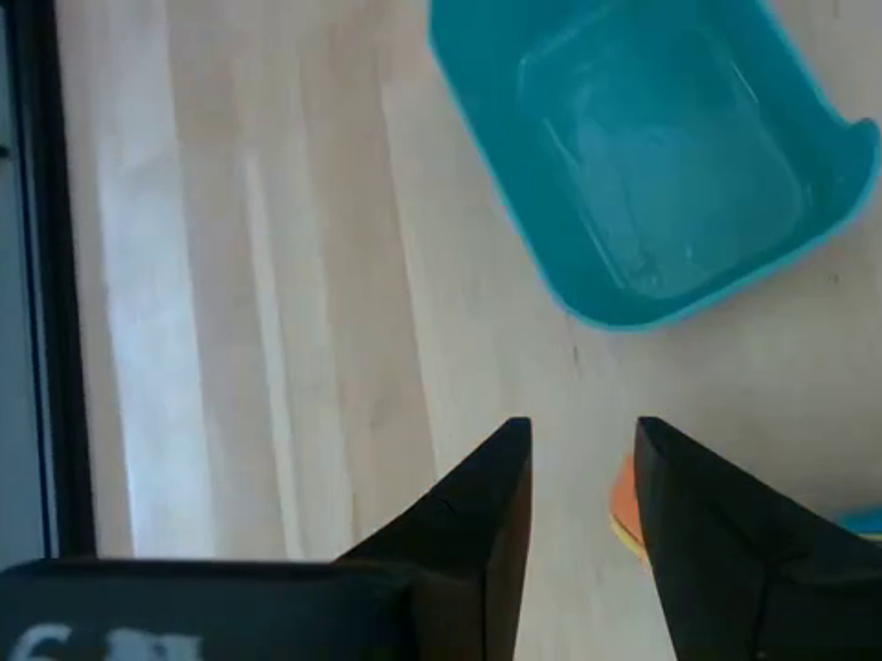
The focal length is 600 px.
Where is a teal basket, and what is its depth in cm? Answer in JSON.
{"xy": [667, 166], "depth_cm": 23.9}
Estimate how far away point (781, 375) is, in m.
0.220
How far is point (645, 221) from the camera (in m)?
0.240
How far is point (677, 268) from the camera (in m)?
0.234
